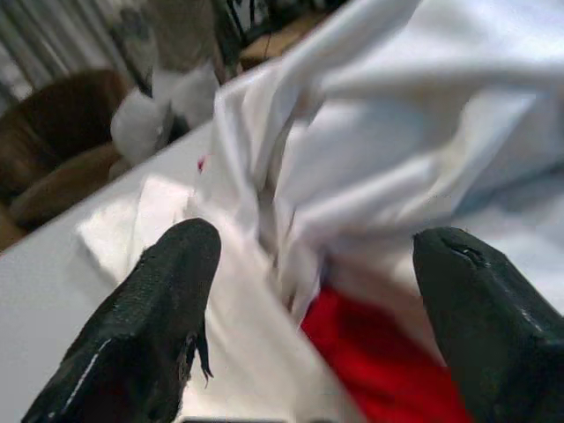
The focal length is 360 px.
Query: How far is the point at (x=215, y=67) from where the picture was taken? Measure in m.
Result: About 1.119m from the camera.
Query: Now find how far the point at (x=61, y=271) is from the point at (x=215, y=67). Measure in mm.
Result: Estimated: 925mm.
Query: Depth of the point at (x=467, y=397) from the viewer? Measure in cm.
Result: Approximately 7.6cm.
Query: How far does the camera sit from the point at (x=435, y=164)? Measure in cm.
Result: Roughly 11.6cm from the viewpoint.
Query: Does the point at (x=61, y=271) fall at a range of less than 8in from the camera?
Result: No.
